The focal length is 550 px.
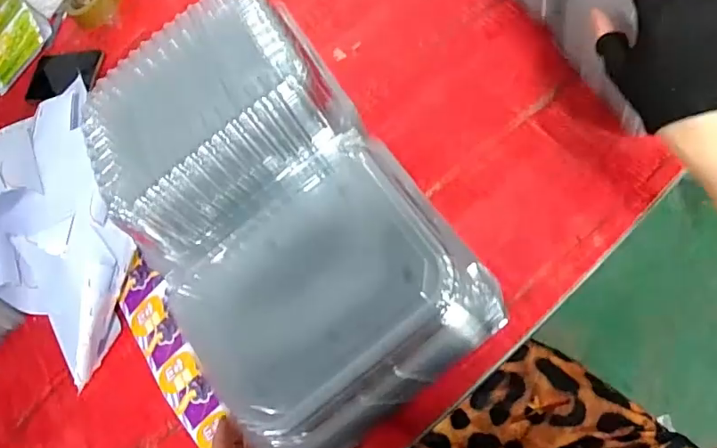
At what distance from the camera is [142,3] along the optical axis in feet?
2.512

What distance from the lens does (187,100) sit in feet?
1.188

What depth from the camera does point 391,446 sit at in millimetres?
463

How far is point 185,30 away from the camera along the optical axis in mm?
387

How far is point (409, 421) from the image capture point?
458mm

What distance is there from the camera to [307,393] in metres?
0.328

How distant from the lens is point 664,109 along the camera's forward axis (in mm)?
338

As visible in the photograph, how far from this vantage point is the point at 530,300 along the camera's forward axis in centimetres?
46.8
